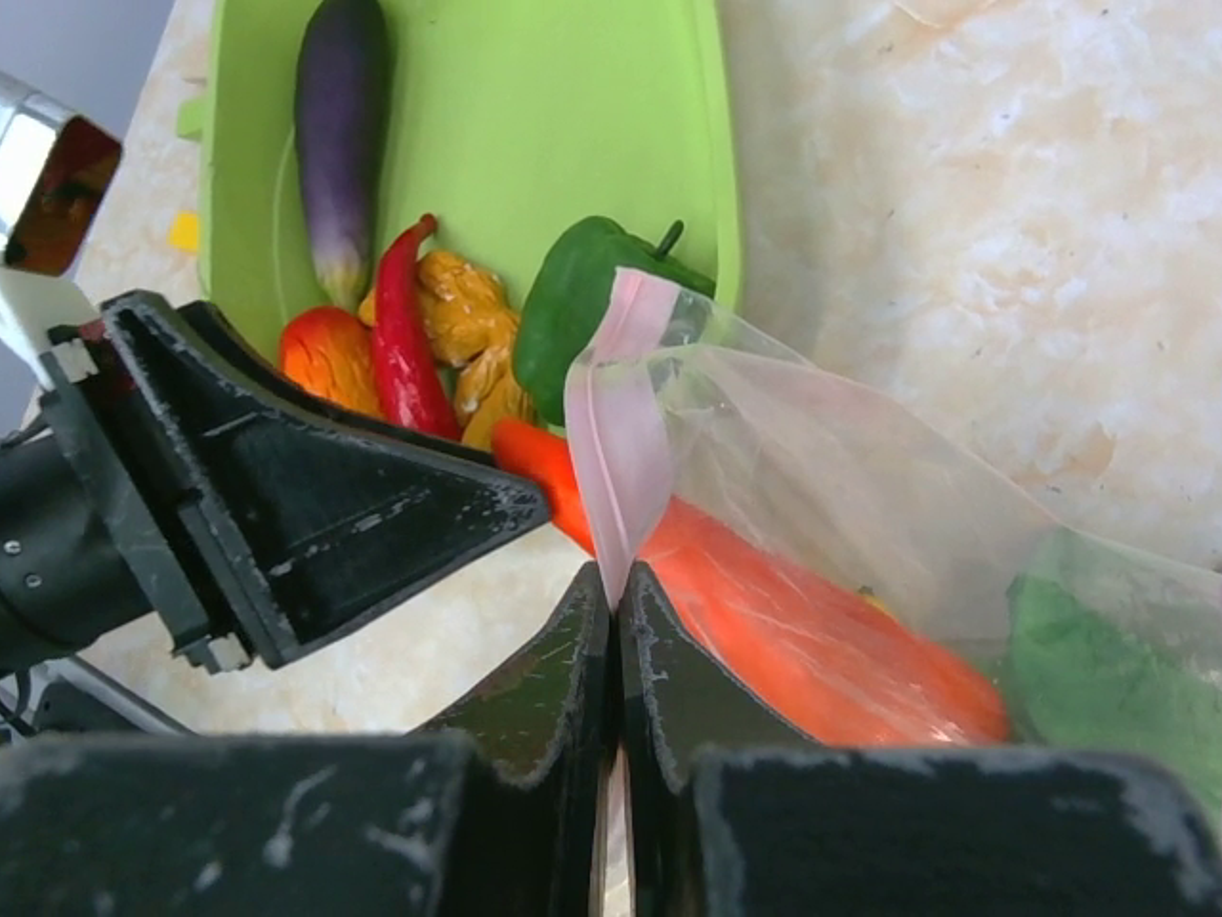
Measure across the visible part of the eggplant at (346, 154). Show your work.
Actual size ≈ 4.8 cm
Endpoints: (296, 154), (384, 154)
Apparent size = 384 − 296 = 88 px
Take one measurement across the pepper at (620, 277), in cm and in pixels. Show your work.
Actual size ≈ 9.6 cm
Endpoints: (514, 369), (682, 225)
Apparent size = √((682 − 514)² + (369 − 225)²) = 221 px
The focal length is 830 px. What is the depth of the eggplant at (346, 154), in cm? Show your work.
Depth = focal length × actual size / apparent size = 830 × 4.8 / 88 = 45.3 cm
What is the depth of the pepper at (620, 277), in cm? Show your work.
Depth = focal length × actual size / apparent size = 830 × 9.6 / 221 = 36.1 cm
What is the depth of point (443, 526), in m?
0.234
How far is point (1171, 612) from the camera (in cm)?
28.0
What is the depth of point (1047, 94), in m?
0.340
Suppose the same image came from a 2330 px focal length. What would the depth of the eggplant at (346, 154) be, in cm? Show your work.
Depth = focal length × actual size / apparent size = 2330 × 4.8 / 88 = 127.1 cm
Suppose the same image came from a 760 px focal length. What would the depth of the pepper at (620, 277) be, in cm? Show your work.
Depth = focal length × actual size / apparent size = 760 × 9.6 / 221 = 33.0 cm
